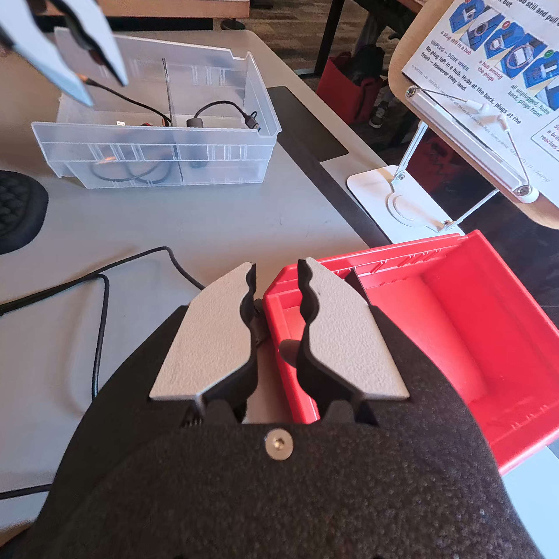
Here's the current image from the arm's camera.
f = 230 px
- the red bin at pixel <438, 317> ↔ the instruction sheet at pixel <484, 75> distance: 31.0 centimeters.
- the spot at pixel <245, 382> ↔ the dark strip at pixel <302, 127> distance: 57.7 centimeters.
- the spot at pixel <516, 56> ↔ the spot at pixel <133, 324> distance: 52.5 centimeters.
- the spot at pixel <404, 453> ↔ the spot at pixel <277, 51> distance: 308.4 centimeters.
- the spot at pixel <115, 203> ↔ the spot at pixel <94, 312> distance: 16.6 centimeters.
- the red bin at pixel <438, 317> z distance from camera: 35.9 centimeters.
